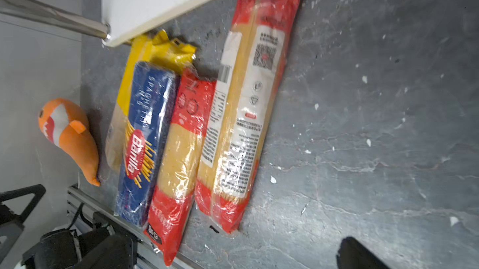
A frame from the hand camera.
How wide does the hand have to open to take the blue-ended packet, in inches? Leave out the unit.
2.3
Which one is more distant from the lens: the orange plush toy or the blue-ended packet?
orange plush toy
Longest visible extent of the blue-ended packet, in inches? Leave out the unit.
10.2
